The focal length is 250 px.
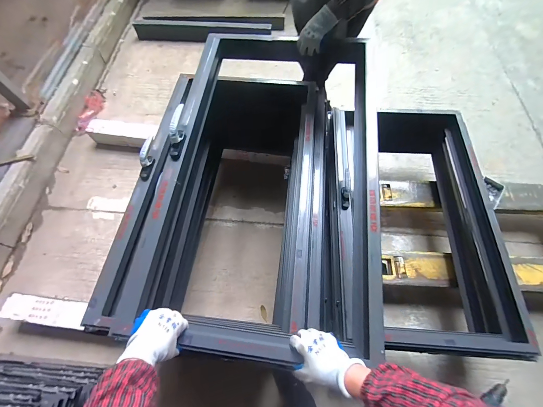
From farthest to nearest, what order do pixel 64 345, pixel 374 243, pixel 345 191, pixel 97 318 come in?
pixel 64 345
pixel 345 191
pixel 97 318
pixel 374 243

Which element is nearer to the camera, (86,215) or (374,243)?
(374,243)

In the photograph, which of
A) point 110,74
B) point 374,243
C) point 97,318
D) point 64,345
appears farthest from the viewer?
point 110,74

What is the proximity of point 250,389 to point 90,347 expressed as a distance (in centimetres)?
76.3

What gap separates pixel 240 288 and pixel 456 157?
1.140 m

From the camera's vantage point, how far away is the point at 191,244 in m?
1.076

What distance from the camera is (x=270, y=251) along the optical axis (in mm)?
1290

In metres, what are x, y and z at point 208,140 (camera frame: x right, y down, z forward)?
(-0.292, -0.292, 1.136)

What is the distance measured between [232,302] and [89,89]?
5.602 ft

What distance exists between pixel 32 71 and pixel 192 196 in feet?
5.180

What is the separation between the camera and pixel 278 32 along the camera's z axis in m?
1.976

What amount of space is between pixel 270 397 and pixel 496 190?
142.2 cm

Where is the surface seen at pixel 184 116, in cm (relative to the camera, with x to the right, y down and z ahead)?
(-26.2, -26.2, 74.4)

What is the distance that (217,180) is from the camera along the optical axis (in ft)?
4.519

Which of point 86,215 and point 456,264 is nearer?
point 456,264

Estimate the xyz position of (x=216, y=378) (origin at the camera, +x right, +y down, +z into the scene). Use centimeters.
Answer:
(-26.0, 82.1, 115.2)

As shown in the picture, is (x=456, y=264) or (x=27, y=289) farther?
(x=27, y=289)

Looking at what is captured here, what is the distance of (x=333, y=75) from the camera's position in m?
1.710

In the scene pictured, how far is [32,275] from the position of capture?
4.068 ft

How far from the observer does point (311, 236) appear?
0.788 metres

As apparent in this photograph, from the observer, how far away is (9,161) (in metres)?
1.319

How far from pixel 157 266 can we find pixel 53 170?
4.468ft

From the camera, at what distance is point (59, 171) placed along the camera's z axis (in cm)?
147.3
